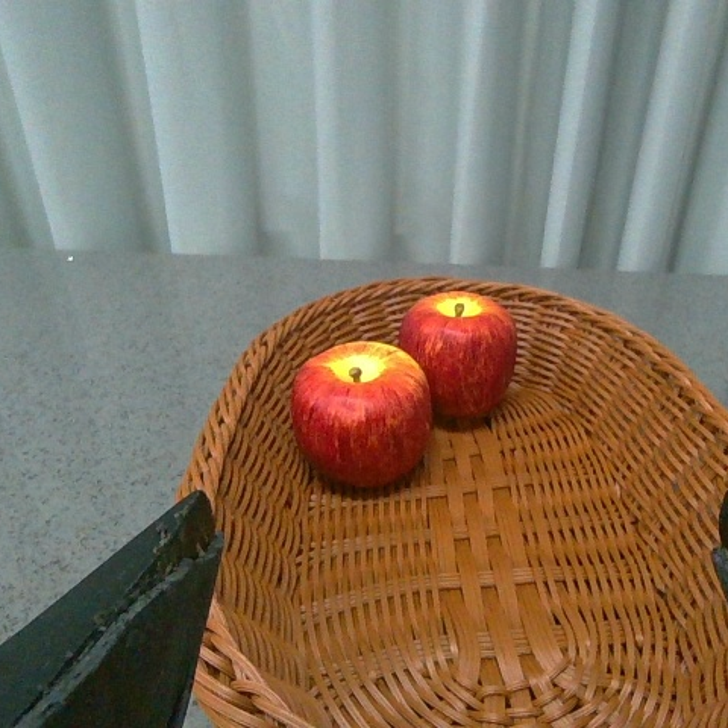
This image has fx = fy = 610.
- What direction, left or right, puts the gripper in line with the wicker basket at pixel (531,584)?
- Right
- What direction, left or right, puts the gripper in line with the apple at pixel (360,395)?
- Left
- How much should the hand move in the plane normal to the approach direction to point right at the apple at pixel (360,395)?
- Left by 2.8 cm; down by 8.0 cm
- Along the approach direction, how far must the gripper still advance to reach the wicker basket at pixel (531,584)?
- 10.4 cm
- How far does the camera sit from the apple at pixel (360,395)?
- 28.1 cm
